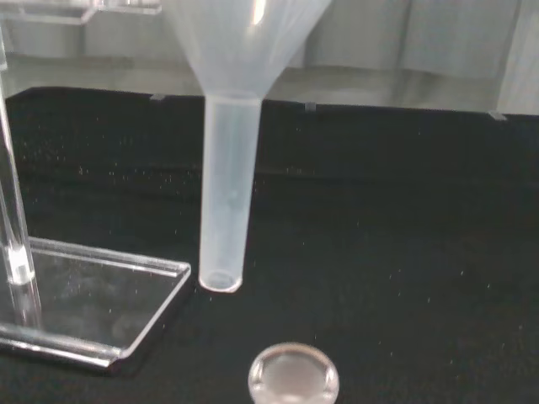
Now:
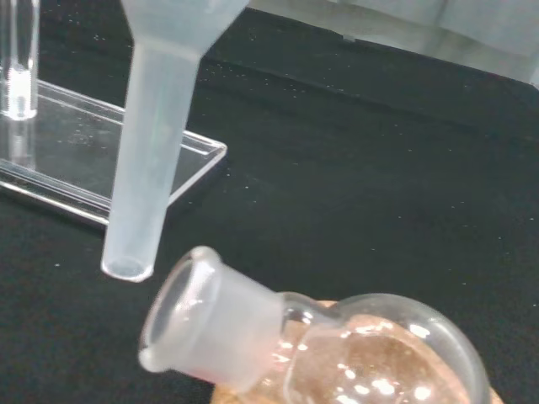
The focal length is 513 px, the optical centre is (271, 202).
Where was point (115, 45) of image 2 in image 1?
[100, 177]
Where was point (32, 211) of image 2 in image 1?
[40, 365]
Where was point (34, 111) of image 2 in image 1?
[32, 272]
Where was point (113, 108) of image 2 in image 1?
[95, 251]
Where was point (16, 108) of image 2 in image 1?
[19, 275]
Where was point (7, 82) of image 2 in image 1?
[9, 259]
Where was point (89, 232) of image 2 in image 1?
[84, 375]
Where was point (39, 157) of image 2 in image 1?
[42, 316]
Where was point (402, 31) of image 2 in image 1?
[367, 79]
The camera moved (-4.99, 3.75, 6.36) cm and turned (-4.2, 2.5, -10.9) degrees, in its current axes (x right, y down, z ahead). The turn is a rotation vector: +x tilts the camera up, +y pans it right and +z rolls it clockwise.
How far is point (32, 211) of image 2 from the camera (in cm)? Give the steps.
Match in image 1: (40, 365)
Lens distortion: small
Corrected for the turn = (40, 365) rotated by (4.2, -2.5, 10.9) degrees = (-7, 279)
Disparity in y = 279 - 211 = 68 px
Pixels from centre = 279 - 202 = 77 px
Depth = (focal length × move down - pixels from centre × move ahead) / disparity = (513 × 3.75 - 77 × 6.36) / 68 = (1923.75 - 489.72) / 68 = 1434.03 / 68 = 21.1 cm
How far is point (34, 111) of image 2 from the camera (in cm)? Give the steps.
Match in image 1: (32, 272)
Lens distortion: small
Corrected for the turn = (32, 272) rotated by (4.2, -2.5, 10.9) degrees = (0, 186)
Disparity in y = 186 - 111 = 75 px
Pixels from centre = 186 - 202 = -16 px
Depth = (focal length × move down - pixels from centre × move ahead) / disparity = (513 × 3.75 - (-16) × 6.36) / 75 = (1923.75 - (-101.76)) / 75 = 2025.51 / 75 = 27.0 cm
